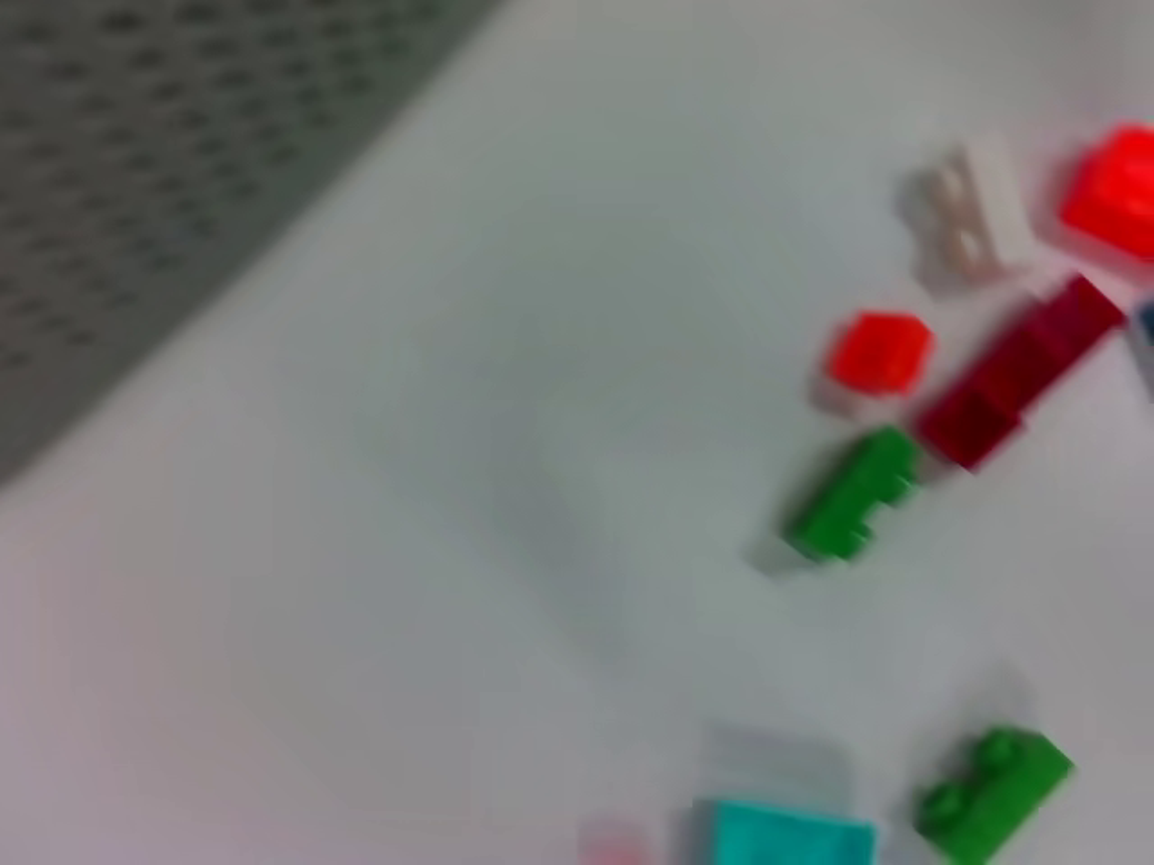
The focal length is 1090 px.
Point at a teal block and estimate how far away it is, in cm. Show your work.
Pixel: (785, 833)
Opposite edges: (709, 832), (875, 832)
Apparent size = 875 - 709 = 166 px
Physical size ≈ 3.5 cm
Distance from the camera = focal length * physical size / apparent size = 1090 * 3.5 / 166 = 23.0 cm
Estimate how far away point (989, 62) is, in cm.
26.3
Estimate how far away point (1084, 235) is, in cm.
25.7
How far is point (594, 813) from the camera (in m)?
0.235
